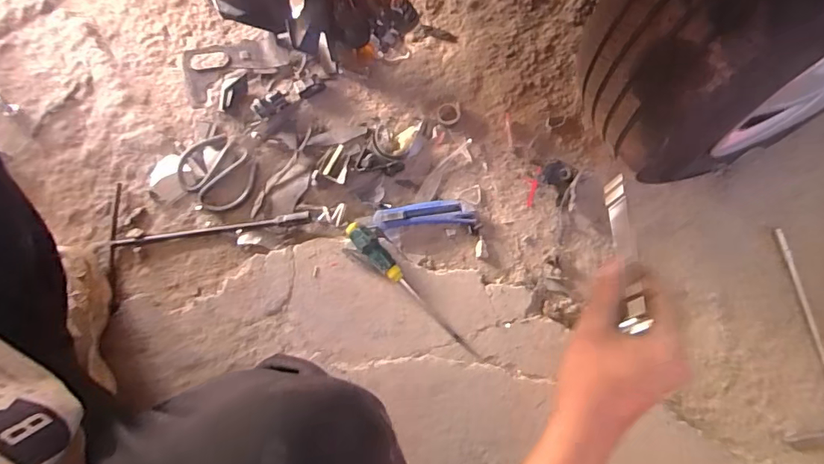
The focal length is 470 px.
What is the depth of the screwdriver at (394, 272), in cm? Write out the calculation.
Edges: (356, 221), (468, 352)
Physical size across the view ≈ 24.6 cm
Size in pixels = √((468 − 356)² + (352 − 221)²) = 172 px
Depth = focal length × physical size / size in pixels = 470 × 24.6 / 172 = 67.2 cm
